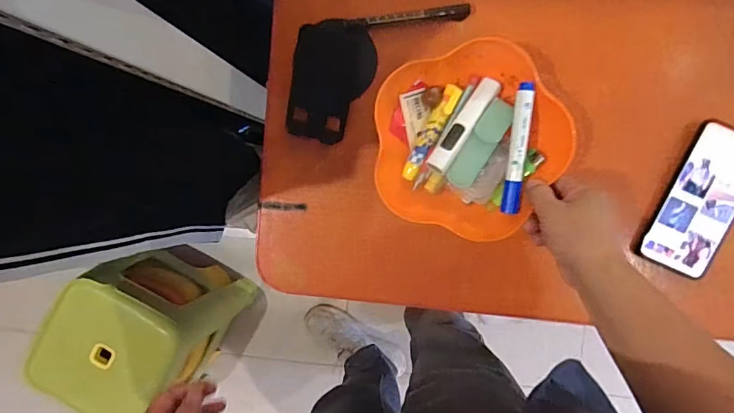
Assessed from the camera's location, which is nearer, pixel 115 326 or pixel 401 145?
pixel 401 145

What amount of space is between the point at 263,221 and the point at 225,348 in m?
0.779

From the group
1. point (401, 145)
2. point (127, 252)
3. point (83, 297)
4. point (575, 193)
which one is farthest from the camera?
point (83, 297)

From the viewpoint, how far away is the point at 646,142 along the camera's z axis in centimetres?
51.8

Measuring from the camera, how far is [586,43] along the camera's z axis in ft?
1.669

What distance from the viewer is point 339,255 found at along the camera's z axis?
54.1 centimetres

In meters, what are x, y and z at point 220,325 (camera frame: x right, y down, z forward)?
(-0.346, 0.283, 1.111)

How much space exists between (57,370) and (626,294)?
101.4 cm

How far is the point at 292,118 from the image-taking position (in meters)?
0.518

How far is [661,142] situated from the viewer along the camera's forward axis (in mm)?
517

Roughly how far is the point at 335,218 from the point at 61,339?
2.343ft

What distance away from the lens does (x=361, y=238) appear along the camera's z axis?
1.773ft

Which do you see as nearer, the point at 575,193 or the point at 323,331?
the point at 575,193

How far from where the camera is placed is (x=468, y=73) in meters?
0.489

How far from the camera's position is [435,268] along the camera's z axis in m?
0.541

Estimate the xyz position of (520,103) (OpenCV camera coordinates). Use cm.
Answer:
(15.1, -10.1, 45.9)

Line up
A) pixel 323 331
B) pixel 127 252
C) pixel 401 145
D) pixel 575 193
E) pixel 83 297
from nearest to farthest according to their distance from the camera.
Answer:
pixel 575 193 < pixel 401 145 < pixel 127 252 < pixel 83 297 < pixel 323 331

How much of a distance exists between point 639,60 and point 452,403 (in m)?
0.422

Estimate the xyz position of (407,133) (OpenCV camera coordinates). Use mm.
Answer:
(43, -78, 501)

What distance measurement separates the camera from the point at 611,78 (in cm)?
51.3

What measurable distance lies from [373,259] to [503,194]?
16.4cm

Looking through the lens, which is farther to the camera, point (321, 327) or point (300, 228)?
point (321, 327)

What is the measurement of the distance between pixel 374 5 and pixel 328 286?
0.322 metres
